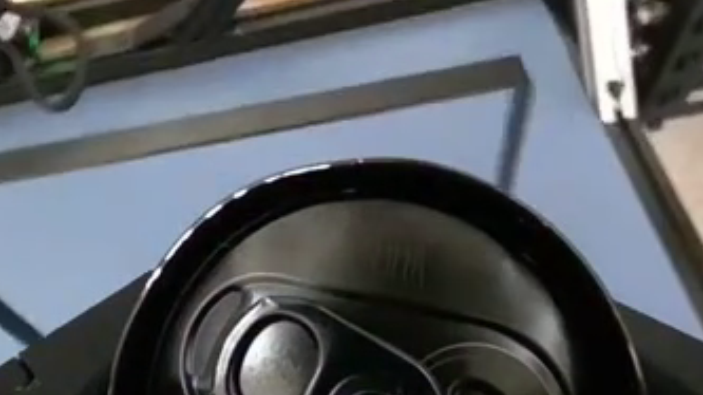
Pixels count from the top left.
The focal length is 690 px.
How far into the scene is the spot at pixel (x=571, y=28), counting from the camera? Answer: 44.1 centimeters
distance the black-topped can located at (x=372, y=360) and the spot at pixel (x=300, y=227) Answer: 1.9 centimeters
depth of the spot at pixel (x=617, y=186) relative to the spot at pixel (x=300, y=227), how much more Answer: 29.9 centimeters
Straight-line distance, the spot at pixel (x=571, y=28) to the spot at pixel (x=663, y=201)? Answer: 12.8 centimeters
